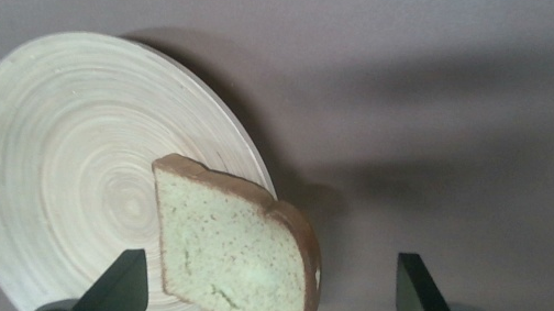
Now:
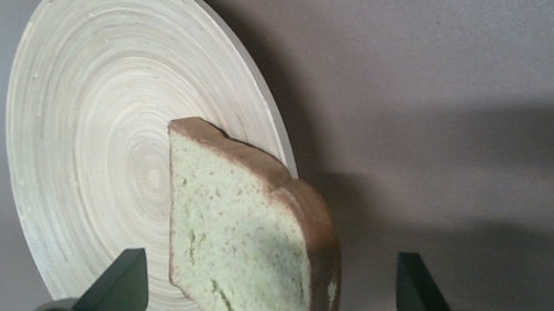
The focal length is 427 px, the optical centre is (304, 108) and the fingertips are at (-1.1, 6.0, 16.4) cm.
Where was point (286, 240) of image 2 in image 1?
[281, 246]
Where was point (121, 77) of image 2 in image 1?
[91, 123]
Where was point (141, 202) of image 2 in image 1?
[120, 229]
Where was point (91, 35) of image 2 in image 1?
[57, 88]
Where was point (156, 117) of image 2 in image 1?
[131, 155]
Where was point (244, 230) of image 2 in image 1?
[242, 243]
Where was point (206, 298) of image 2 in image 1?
[206, 299]
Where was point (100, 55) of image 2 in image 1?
[67, 105]
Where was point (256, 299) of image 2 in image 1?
[257, 292]
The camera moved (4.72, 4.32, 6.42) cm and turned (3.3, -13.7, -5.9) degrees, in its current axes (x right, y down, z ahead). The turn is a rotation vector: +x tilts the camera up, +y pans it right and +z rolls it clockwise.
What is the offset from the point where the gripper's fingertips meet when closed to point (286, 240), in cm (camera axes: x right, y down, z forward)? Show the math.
Match in image 1: (281, 246)
Lens distortion: small
Without the rotation = (281, 246) rotated by (-3.3, 13.7, 5.9) degrees = (368, 278)
Disparity in x = 368 - 286 = 82 px
Pixels from centre = 368 - 304 = 64 px
Depth = (focal length · move right - pixels from centre · move ahead) / disparity = (427 · 4.72 - 64 · 6.42) / 82 = (2015.44 - 410.88) / 82 = 1604.56 / 82 = 19.6 cm
Right of the camera = (x - centre x) · depth / focal length = (286 - 304) · 19.6 / 427 = -0.8 cm
Down from the camera = (y - centre y) · depth / focal length = (240 - 108) · 19.6 / 427 = 6.1 cm
Offset = (right, down, depth) - fingertips = (-0.8, 6.1, 19.6) - (-1.1, 6.0, 16.4) = (0.3, 0.1, 3.2) cm
Would the fingertips close on that exact spot? no
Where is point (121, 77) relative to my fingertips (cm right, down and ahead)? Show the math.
Match in image 1: (91, 123)
Lens distortion: small
Without the rotation = (91, 123) rotated by (-3.3, 13.7, 5.9) degrees = (205, 130)
Disparity in x = 205 - 121 = 84 px
Pixels from centre = 205 - 304 = -99 px
Depth = (focal length · move right - pixels from centre · move ahead) / disparity = (427 · 4.72 - (-99) · 6.42) / 84 = (2015.44 - (-635.58)) / 84 = 2651.02 / 84 = 31.6 cm
Right of the camera = (x - centre x) · depth / focal length = (121 - 304) · 31.6 / 427 = -13.5 cm
Down from the camera = (y - centre y) · depth / focal length = (77 - 108) · 31.6 / 427 = -2.3 cm
Offset = (right, down, depth) - fingertips = (-13.5, -2.3, 31.6) - (-1.1, 6.0, 16.4) = (-12.4, -8.3, 15.2) cm
Would the fingertips close on that exact spot? no
